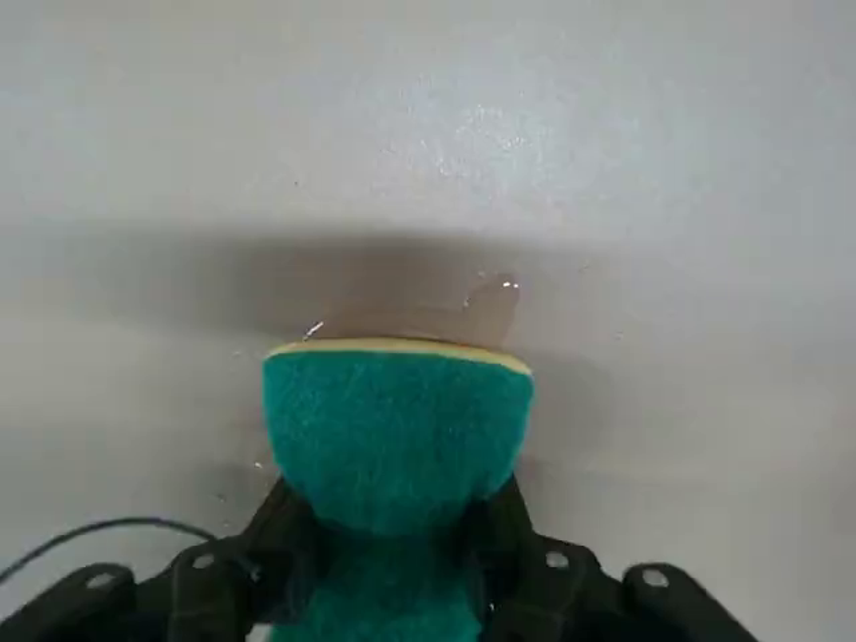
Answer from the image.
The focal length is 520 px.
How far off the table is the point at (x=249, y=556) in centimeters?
6.4 cm.
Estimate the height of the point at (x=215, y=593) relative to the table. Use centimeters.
7.8 cm.
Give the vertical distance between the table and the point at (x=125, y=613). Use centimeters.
7.7 cm.
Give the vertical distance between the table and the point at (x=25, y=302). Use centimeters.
0.0 cm.
